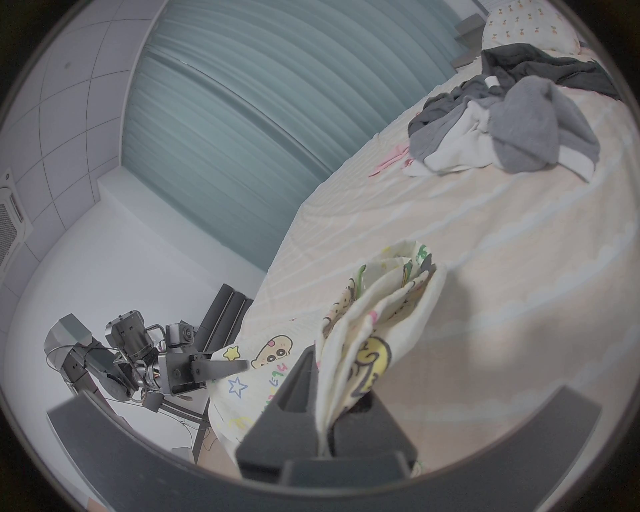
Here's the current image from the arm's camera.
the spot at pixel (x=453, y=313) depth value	14 cm
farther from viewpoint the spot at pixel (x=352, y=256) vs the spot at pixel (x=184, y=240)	the spot at pixel (x=184, y=240)
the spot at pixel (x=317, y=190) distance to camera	121 cm
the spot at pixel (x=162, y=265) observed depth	169 cm
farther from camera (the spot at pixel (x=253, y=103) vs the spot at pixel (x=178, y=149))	the spot at pixel (x=178, y=149)
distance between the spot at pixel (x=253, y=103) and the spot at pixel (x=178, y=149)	100 cm
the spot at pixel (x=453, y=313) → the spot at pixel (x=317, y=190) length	120 cm
